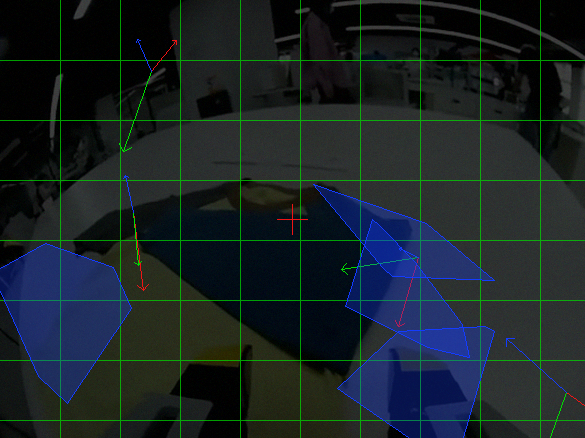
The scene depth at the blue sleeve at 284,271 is 0.18 metres.
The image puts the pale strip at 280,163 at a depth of 0.39 metres.
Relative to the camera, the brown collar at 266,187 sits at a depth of 0.31 metres.
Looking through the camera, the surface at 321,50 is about 1.34 metres away.
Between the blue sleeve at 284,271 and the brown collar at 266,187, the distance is 0.15 metres.
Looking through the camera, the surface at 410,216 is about 0.22 metres away.
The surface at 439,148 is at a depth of 0.36 metres.
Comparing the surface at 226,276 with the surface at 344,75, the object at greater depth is the surface at 344,75.
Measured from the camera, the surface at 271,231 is 0.23 metres away.
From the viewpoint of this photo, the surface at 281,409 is 0.10 metres away.
